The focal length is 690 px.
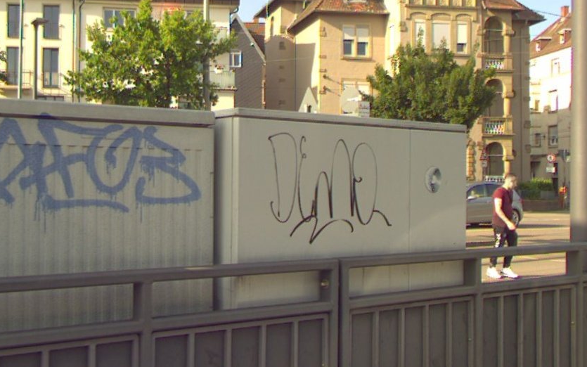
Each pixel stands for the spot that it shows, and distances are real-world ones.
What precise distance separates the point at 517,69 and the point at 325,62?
1346 cm

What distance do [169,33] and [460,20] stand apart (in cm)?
2372

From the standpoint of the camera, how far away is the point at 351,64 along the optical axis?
4746 cm

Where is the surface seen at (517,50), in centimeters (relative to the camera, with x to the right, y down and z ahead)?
(1478, -877, 5109)

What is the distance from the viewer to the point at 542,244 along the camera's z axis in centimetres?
310

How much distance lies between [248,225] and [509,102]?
168 feet

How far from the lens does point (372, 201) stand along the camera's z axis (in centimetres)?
253

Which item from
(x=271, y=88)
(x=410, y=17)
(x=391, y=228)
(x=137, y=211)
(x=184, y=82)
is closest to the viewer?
(x=137, y=211)

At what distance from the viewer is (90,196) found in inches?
72.8

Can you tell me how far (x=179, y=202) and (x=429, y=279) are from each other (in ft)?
31.7

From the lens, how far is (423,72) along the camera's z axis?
1476 inches

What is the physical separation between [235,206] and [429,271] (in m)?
10.4

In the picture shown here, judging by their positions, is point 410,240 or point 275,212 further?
point 410,240

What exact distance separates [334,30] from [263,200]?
46004 mm

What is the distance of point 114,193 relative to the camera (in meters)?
1.89

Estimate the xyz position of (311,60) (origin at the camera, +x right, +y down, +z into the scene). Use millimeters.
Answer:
(1053, -7919, 47303)

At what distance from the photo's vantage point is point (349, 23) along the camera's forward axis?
47312 millimetres

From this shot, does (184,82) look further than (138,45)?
Yes

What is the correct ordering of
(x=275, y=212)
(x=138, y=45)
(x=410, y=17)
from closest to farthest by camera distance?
(x=275, y=212)
(x=138, y=45)
(x=410, y=17)

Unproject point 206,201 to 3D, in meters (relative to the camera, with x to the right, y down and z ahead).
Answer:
(-0.27, 0.05, 2.13)

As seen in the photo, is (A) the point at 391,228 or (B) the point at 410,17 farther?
(B) the point at 410,17

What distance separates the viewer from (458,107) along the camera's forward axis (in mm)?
36972

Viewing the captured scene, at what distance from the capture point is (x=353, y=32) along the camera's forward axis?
156ft
